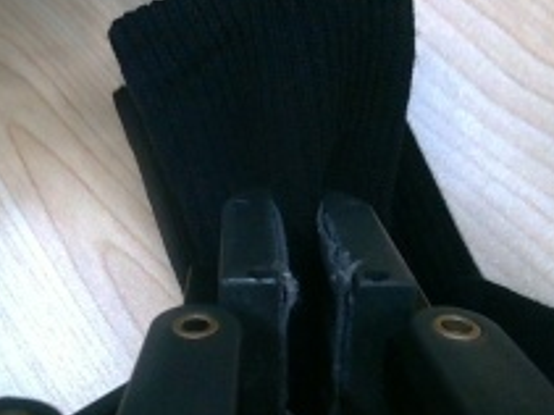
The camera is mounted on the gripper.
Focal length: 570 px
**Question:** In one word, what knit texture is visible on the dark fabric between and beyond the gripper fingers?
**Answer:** Ribbed

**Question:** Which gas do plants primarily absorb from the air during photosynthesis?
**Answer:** Carbon dioxide

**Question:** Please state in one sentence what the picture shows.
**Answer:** The picture shows a gripper with two dark fingers positioned over black, ribbed, sock-like fabric on a light wood-grain surface.

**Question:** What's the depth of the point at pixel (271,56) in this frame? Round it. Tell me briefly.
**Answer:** 12 cm.

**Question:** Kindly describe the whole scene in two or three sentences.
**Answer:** Black, ribbed fabric resembling one or more socks lies on a pale surface with a wood-grain pattern. Two dark gripper fingers with worn inner edges extend over it from the bottom of the view. A brass-coloured ring is visible on the dark gripper part on each side.

